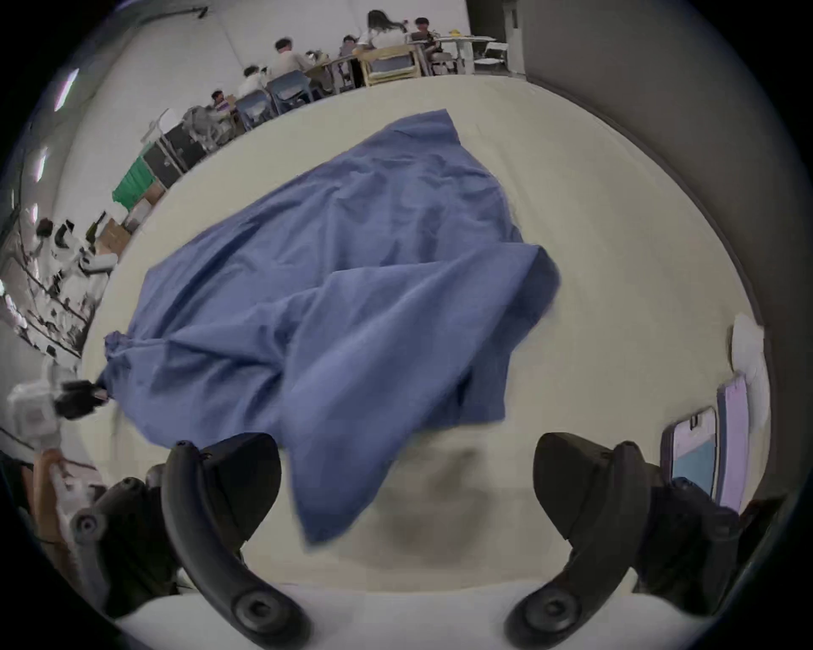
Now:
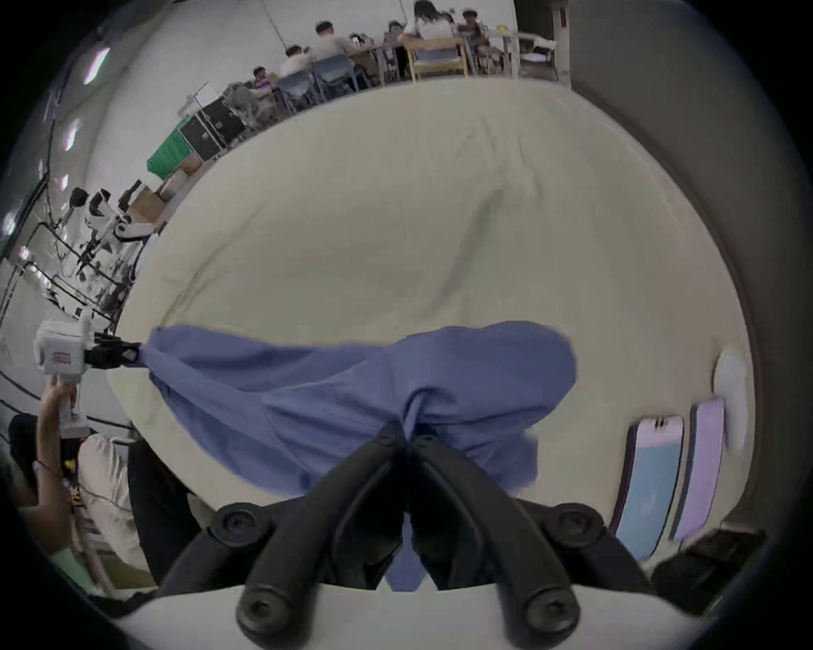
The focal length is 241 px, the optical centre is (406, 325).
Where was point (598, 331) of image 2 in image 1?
[612, 316]
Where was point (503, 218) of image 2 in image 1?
[470, 193]
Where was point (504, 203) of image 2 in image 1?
[470, 178]
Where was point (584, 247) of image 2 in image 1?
[574, 218]
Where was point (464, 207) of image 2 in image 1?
[422, 186]
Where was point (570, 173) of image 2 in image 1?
[542, 147]
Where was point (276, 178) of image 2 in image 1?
[223, 188]
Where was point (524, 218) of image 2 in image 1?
[495, 191]
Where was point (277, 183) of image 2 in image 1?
[224, 193]
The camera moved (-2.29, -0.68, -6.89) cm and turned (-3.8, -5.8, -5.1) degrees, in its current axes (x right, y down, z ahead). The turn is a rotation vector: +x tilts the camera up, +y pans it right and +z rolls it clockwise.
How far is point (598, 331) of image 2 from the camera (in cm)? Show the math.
Match in image 1: (612, 316)
Lens distortion: too large to triangulate
Depth by eye: about 18.9 cm
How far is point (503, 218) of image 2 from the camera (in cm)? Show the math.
Match in image 1: (470, 193)
Lens distortion: too large to triangulate
Depth by eye: about 26.6 cm
